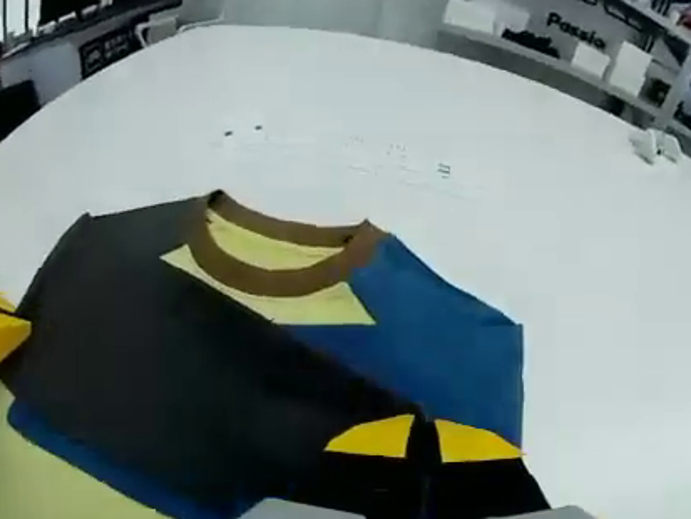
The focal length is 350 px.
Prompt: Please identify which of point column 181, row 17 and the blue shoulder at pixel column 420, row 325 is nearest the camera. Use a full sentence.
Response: Comparing point column 181, row 17 with the blue shoulder at pixel column 420, row 325, the nearer to the camera is the blue shoulder at pixel column 420, row 325.

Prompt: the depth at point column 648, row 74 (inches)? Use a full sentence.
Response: The camera sees point column 648, row 74 at a depth of 61.6 in.

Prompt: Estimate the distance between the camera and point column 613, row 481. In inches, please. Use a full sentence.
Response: The picture puts point column 613, row 481 at a depth of 5.2 in.

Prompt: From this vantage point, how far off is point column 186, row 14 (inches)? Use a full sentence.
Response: In this image, the depth of point column 186, row 14 is roughly 62.7 in.

